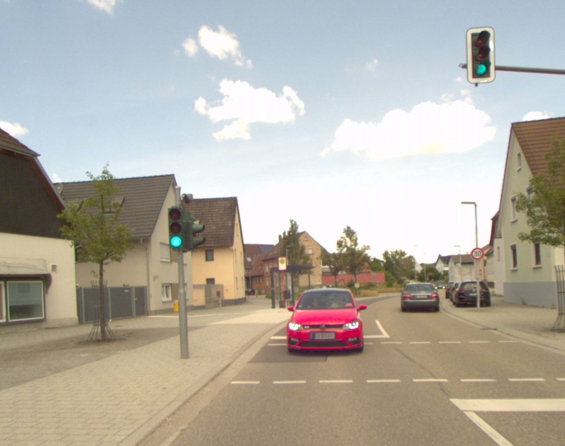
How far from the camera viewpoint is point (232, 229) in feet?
128

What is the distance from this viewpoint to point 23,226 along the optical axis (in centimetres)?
1780

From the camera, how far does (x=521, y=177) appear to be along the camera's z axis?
23146 millimetres

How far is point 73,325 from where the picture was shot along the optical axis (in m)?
19.2

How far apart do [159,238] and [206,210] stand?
14981mm

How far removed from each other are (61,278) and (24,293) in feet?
6.65

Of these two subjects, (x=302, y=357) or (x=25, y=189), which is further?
(x=25, y=189)

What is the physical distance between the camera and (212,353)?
388 inches

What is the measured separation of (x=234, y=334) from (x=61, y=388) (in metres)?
7.01

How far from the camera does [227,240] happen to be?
3810 centimetres

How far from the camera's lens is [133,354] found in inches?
400

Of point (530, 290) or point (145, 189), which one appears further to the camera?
point (145, 189)

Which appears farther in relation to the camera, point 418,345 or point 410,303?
point 410,303

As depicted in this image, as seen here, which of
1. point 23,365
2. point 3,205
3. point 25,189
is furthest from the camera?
point 25,189

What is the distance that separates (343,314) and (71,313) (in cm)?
1480

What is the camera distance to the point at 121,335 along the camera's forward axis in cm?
1483

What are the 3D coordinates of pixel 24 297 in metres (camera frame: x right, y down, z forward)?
(-10.31, 3.07, 17.06)

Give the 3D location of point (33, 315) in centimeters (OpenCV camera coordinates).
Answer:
(-1037, 395, 1765)

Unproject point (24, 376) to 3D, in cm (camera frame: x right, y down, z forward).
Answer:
(-497, 299, 799)

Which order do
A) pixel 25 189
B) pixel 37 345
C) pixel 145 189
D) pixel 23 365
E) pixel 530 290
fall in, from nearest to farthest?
pixel 23 365
pixel 37 345
pixel 25 189
pixel 530 290
pixel 145 189

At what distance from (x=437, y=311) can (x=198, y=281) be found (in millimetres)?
23763

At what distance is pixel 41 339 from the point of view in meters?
14.9

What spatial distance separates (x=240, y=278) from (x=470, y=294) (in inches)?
902
